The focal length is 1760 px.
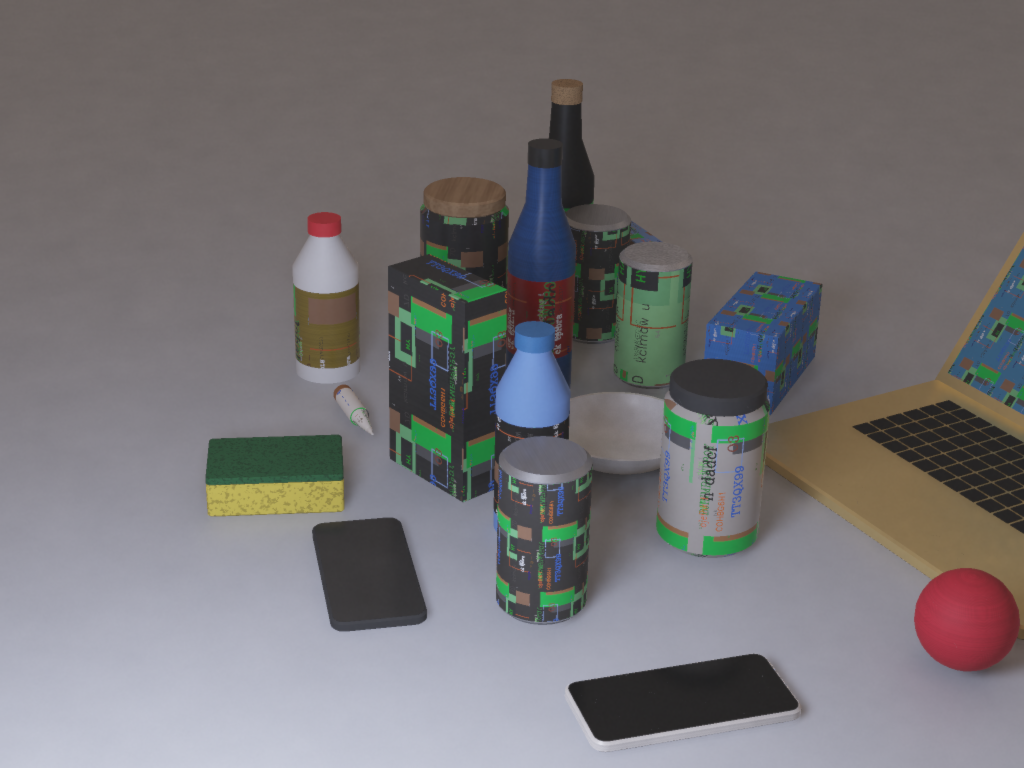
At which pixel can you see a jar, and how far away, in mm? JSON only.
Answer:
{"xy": [712, 457], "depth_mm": 1302}

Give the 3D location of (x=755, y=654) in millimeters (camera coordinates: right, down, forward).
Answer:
(168, 187, 1216)

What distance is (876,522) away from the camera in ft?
4.516

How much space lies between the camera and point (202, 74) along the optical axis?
2.509 metres

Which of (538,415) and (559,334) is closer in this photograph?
(538,415)

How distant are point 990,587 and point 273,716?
0.488 m

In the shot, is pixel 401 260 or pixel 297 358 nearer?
pixel 297 358

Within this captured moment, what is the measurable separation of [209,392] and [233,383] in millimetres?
27

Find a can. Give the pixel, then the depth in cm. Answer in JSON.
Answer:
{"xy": [543, 529], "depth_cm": 122.0}

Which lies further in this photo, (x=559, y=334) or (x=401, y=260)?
(x=401, y=260)

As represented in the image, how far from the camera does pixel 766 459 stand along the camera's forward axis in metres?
1.478

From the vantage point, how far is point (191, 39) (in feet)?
8.790

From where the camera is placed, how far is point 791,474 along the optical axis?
1451 millimetres

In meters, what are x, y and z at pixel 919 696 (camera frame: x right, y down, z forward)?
(0.276, 0.211, 1.190)

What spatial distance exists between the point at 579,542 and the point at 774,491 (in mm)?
266

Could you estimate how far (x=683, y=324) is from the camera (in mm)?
1594

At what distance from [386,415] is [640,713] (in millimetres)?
483

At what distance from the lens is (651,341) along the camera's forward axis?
158.6 cm

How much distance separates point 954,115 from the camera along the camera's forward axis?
2.406 meters
